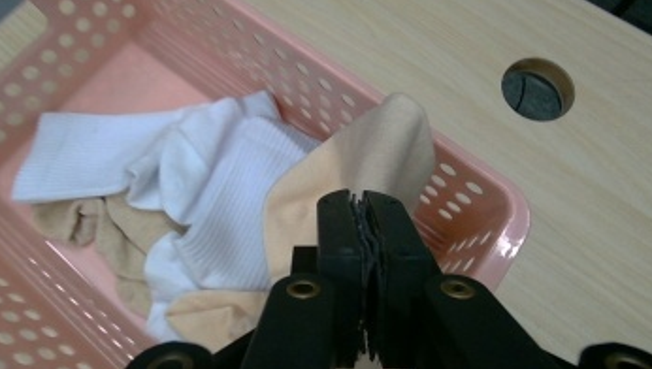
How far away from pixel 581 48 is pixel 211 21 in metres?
0.254

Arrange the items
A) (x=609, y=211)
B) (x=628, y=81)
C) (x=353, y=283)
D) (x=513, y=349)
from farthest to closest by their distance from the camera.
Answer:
(x=628, y=81)
(x=609, y=211)
(x=353, y=283)
(x=513, y=349)

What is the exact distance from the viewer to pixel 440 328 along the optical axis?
63 mm

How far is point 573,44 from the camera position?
296 mm

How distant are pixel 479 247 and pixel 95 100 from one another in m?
0.269

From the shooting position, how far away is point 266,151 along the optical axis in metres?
0.250

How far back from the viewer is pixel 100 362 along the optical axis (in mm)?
230

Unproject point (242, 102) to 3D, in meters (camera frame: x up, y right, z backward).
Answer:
(0.054, -0.055, -0.271)

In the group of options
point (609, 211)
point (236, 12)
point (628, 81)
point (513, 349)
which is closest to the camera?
point (513, 349)

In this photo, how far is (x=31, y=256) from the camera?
0.255 metres

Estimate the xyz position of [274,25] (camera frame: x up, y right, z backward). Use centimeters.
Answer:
(7.9, -2.6, -20.7)

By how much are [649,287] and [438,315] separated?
25.6cm

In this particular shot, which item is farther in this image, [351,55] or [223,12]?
[351,55]

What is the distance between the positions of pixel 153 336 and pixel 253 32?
18.3cm

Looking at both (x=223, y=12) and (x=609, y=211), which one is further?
(x=609, y=211)

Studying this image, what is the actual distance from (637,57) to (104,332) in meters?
0.398

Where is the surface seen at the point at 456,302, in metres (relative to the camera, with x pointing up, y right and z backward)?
(-0.019, 0.022, -0.067)

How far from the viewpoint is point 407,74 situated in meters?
0.291

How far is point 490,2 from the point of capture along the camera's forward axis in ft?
1.010

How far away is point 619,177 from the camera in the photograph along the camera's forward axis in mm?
266

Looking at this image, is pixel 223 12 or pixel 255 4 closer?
pixel 223 12

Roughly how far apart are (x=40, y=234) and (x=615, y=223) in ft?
1.203

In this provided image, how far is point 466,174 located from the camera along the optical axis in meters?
0.189
